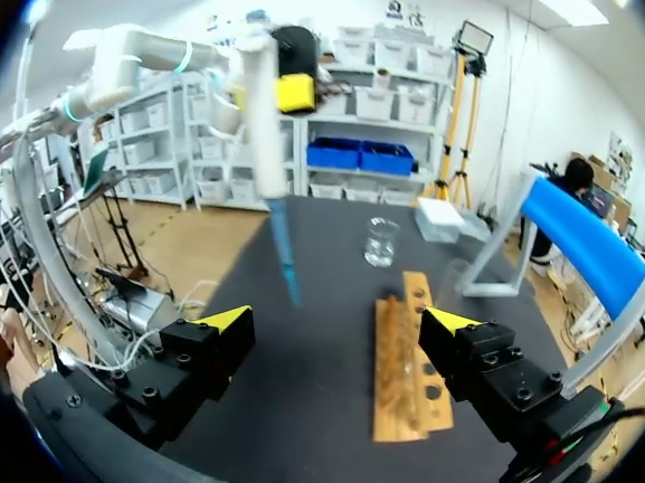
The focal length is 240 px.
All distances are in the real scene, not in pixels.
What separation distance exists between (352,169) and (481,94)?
5.321ft

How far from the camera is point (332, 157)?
1.755 metres

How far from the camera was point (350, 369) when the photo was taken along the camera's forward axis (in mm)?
301

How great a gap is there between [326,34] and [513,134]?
7.350 ft

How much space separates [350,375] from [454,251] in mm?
421

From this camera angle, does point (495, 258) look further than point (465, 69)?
No

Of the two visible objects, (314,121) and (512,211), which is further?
(314,121)

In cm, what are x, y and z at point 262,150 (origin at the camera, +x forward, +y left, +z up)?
(15.1, 4.3, 6.2)

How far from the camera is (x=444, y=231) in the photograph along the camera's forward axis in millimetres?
555

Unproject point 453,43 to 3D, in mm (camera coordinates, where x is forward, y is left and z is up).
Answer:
(1001, -885, 1370)

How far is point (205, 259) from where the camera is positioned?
66.01 inches

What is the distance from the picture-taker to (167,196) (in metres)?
2.375

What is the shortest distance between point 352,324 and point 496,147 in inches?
102.67

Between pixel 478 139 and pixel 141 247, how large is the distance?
3.511 meters

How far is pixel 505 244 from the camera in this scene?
1.905m

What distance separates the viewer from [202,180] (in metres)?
2.299

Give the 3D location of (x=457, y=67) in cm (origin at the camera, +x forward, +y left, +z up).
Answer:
(114.6, -96.1, 125.1)

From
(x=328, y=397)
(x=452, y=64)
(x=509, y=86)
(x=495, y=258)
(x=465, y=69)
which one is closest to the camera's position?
(x=328, y=397)

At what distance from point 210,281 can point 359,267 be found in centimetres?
133.0

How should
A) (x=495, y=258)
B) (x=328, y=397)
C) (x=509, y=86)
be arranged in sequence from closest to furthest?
(x=328, y=397), (x=495, y=258), (x=509, y=86)

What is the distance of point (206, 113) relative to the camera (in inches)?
68.94

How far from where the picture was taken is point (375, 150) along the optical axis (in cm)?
201.0

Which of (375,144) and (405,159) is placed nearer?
(405,159)
